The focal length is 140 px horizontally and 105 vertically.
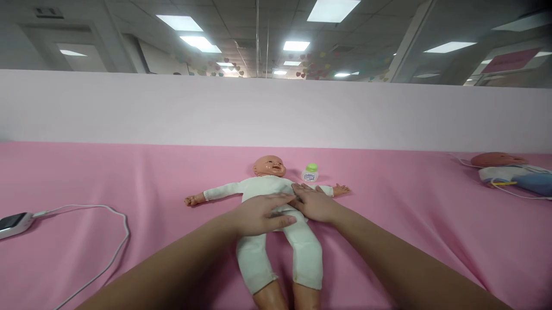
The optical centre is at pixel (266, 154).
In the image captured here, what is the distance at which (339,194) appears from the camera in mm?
447

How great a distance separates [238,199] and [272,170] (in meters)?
0.155

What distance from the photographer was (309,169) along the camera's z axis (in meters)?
0.489

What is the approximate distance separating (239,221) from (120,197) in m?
0.454

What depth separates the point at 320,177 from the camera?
0.563 metres

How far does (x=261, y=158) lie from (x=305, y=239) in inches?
13.05

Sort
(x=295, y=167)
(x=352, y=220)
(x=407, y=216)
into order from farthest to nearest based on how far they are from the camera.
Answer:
(x=295, y=167)
(x=407, y=216)
(x=352, y=220)

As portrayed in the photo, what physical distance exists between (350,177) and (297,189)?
0.283 metres

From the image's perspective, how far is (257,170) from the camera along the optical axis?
1.563 feet

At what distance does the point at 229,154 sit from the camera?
29.34 inches

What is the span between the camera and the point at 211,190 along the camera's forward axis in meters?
0.421

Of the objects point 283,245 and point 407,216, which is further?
point 407,216

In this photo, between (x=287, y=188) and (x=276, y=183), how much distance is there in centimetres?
4.0

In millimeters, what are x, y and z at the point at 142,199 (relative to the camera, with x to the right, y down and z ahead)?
(-387, 187, 428)

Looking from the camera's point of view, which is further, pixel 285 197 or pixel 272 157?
pixel 272 157

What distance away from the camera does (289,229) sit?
0.277 meters

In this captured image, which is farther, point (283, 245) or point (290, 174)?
point (290, 174)

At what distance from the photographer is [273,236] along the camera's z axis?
0.324m

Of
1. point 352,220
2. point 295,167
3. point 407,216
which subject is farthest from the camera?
point 295,167

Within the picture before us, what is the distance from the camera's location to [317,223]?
35.5 cm

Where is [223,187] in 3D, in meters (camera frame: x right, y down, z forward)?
(-0.137, 0.139, 0.432)

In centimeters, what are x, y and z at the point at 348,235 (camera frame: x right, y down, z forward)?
(15.9, 21.0, 26.8)

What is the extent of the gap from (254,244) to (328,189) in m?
0.297
